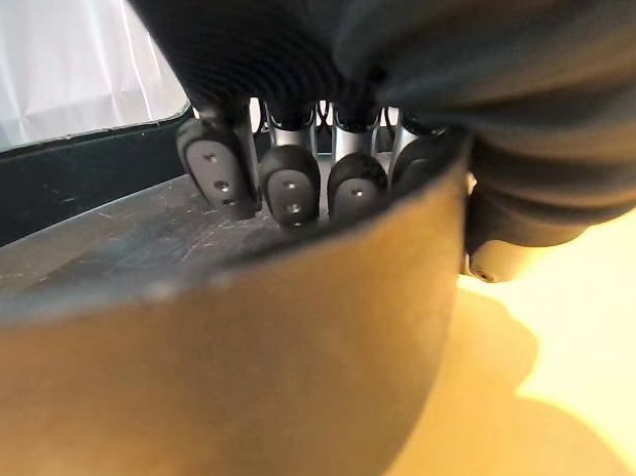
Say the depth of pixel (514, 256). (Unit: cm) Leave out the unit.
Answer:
8.9
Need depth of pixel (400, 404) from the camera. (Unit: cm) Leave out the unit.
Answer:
7.9
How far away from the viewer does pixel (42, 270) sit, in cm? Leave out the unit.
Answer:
13.9
